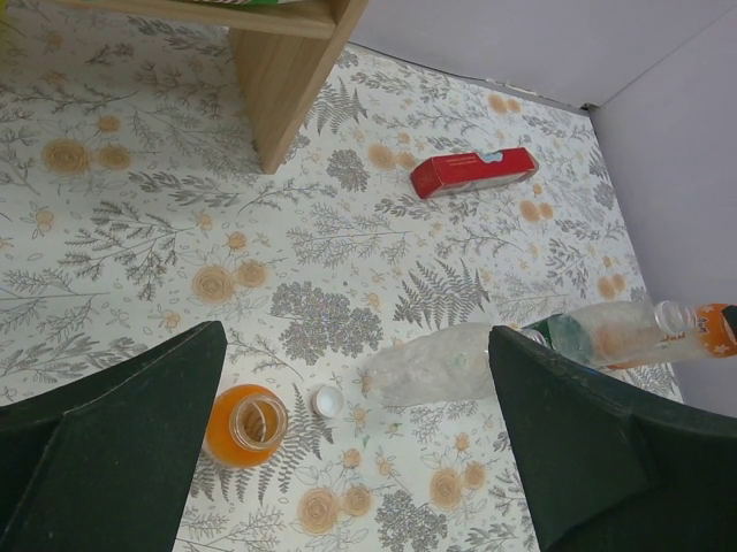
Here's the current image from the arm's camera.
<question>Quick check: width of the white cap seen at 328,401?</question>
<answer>About 1.2 inches</answer>
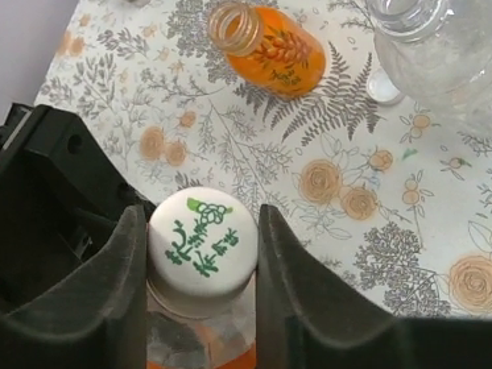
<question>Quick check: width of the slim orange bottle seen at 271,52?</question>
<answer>About 2.4 inches</answer>
